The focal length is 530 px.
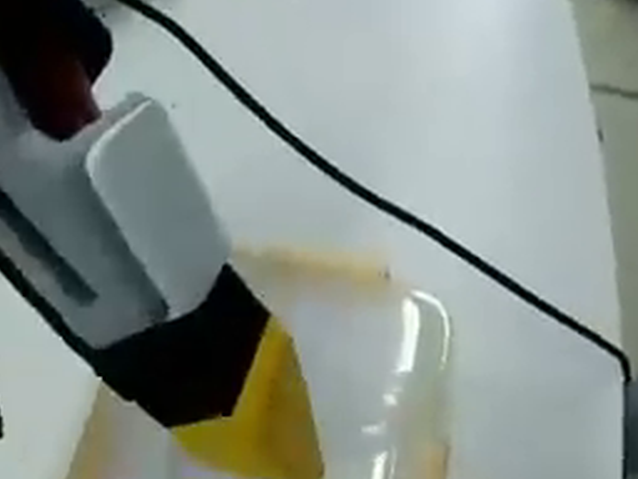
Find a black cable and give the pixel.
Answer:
(372, 198)

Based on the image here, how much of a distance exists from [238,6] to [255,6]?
0.020m

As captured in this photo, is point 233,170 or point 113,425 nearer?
point 113,425

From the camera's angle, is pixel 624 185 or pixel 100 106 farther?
pixel 624 185

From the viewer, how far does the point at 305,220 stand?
30.6 centimetres

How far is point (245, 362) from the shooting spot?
87 mm

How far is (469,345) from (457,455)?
5.6 cm

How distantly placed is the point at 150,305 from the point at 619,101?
6.463ft

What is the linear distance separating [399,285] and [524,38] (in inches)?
11.75

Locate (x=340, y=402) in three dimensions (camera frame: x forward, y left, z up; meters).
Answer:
(0.231, -0.009, -0.073)

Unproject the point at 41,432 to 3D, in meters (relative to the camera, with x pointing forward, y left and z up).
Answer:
(0.235, 0.149, -0.093)

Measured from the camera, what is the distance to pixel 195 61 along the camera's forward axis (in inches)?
17.64

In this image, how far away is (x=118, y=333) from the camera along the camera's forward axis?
78mm

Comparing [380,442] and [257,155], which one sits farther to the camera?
[257,155]

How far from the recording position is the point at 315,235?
0.297 m

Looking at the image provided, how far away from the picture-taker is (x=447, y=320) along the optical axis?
253 mm

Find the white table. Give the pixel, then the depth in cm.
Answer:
[447, 48], 42.1 cm

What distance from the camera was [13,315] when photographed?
0.287 meters

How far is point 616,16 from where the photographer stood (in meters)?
2.069
